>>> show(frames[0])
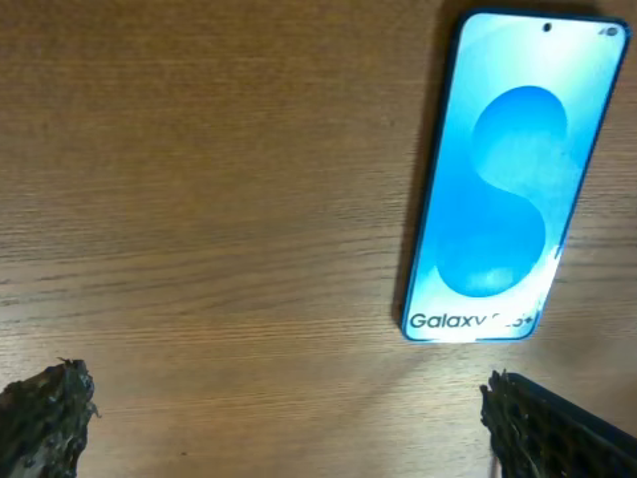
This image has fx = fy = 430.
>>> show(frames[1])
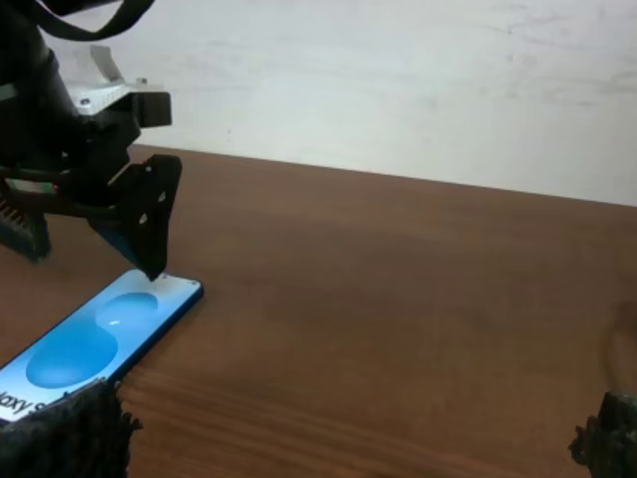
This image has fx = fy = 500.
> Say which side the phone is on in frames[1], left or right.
Left.
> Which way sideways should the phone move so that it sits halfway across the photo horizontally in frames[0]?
Left.
